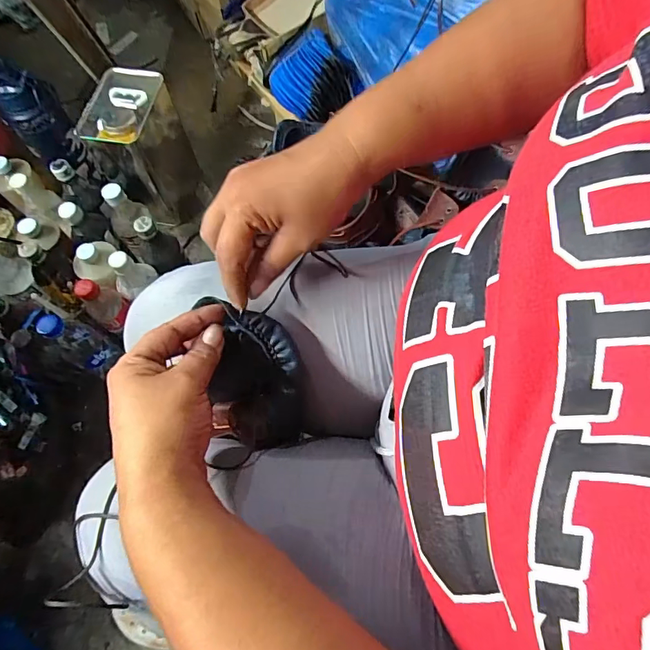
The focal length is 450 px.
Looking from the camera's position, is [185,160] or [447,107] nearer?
[447,107]

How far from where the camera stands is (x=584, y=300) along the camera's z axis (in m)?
0.160

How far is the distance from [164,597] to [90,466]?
26.04 inches

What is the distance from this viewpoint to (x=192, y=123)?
978mm

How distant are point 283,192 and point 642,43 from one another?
0.181 metres

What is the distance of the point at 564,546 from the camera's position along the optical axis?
0.443ft

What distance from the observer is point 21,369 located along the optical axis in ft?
2.385

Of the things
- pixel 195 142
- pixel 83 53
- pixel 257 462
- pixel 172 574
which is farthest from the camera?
pixel 195 142

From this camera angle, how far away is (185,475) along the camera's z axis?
9.32 inches

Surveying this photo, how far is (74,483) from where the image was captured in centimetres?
73.4

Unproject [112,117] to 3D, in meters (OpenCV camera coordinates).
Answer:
(-0.346, -0.337, 0.726)

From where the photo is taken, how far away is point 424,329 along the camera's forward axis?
24.7 centimetres

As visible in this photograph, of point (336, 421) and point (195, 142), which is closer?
point (336, 421)

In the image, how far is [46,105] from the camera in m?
0.720

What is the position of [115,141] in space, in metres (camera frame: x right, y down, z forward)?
(-0.330, -0.289, 0.703)

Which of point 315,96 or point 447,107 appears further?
point 315,96

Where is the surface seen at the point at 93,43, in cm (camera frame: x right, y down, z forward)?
(-42.9, -52.3, 82.8)

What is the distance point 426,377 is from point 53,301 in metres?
0.659

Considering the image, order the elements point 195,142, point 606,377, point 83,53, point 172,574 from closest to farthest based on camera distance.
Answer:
point 606,377 < point 172,574 < point 83,53 < point 195,142

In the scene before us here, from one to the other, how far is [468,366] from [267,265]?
15.5cm

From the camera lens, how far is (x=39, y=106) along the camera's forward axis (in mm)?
715

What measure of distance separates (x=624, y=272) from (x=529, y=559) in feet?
0.330

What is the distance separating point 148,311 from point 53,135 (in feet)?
1.972
